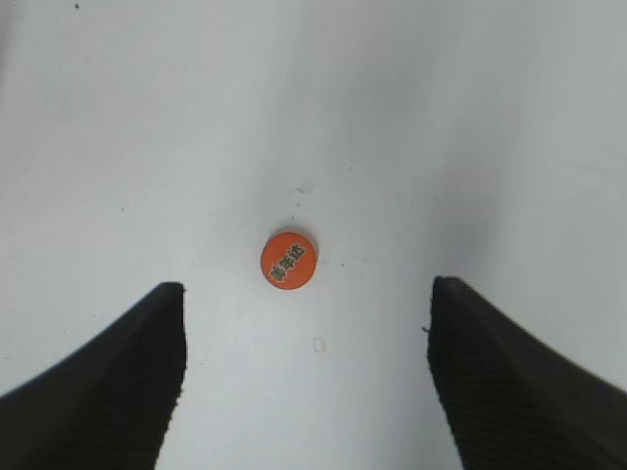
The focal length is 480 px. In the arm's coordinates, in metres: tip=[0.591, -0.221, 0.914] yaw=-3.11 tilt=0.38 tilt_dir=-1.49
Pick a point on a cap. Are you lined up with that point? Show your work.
Cap: pixel (289, 257)
Where the gripper would land: (311, 257)
Offset right in the picture ≈ -0.011 m
Offset up in the picture ≈ 0.000 m
Picture right, in the arm's axes = (cos(yaw), sin(yaw)) = (cos(-3.11), sin(-3.11)) = (-1.000, -0.032)
Picture up, in the arm's axes = (-sin(yaw), cos(yaw)) = (0.032, -1.000)
Move = offset right × picture right + offset up × picture up = -0.011 × (-1.000, -0.032) + 0.000 × (0.032, -1.000) = (0.011, 0.000) m
New position = tip + move = (0.591, -0.221) + (0.011, 0.000) = (0.602, -0.221) m
Distance to move = √(0.011² + 0.000²) = 0.011 m
Lined up (within 0.02 m)? 0.011 < 0.02, so yes
